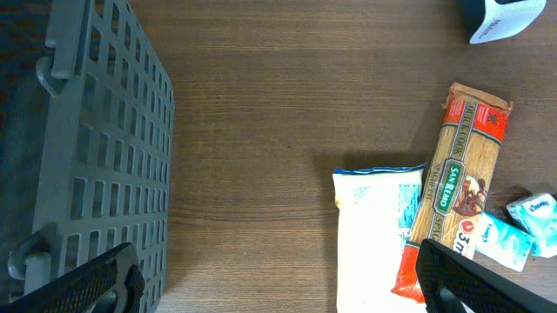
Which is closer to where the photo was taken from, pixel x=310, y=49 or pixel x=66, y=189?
pixel x=66, y=189
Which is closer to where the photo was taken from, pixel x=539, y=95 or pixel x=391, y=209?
pixel x=391, y=209
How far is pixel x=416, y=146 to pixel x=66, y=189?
around 42.9 cm
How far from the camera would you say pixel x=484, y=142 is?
around 39.1 cm
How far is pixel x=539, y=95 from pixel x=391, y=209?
around 31.7 cm
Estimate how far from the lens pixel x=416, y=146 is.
around 43.1 cm
